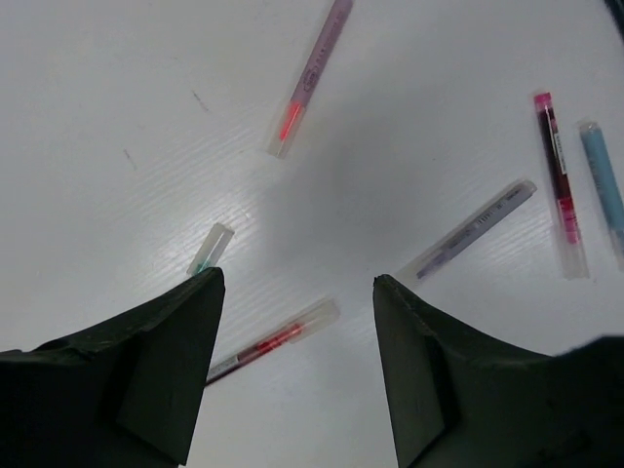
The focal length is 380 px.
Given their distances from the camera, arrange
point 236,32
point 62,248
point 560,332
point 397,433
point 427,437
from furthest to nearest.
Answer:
point 560,332, point 62,248, point 236,32, point 397,433, point 427,437

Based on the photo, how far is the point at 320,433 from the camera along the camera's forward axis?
310 millimetres

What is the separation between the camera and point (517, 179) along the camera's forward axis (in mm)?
279

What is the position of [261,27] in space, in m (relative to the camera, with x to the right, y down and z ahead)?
(-0.034, -0.142, 0.257)

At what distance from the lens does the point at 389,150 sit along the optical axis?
0.895 feet

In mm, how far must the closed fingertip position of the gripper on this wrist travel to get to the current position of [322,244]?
134

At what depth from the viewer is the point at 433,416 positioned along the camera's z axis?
0.076 m

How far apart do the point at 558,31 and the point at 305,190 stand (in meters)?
0.207

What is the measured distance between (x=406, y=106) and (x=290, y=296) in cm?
16.1

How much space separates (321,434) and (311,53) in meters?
0.290

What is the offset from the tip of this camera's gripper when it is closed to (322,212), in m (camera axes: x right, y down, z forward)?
(0.013, -0.035, 0.129)

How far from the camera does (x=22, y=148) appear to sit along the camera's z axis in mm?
265

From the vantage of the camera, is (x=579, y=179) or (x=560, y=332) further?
(x=560, y=332)

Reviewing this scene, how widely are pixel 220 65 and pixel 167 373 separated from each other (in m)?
0.225

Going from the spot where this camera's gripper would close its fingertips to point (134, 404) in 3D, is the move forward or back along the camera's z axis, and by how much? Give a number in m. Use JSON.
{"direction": "back", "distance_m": 0.070}

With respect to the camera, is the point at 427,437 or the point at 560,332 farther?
the point at 560,332

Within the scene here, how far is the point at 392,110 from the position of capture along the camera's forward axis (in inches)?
10.56

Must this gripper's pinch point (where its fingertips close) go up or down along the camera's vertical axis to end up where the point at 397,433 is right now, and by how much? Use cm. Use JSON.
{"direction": "down", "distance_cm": 4.0}

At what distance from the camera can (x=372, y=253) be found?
285mm

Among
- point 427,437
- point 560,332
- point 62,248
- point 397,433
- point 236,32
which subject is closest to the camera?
point 427,437

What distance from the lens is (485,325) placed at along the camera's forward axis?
0.976 feet

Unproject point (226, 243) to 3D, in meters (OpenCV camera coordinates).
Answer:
(-0.063, 0.004, 0.281)

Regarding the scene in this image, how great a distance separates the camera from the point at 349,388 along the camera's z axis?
11.94 inches

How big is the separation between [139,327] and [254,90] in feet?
0.702

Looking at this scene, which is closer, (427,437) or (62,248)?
(427,437)

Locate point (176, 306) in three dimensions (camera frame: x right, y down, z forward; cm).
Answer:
(-3.7, 1.9, 10.3)

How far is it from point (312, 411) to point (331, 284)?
107 mm
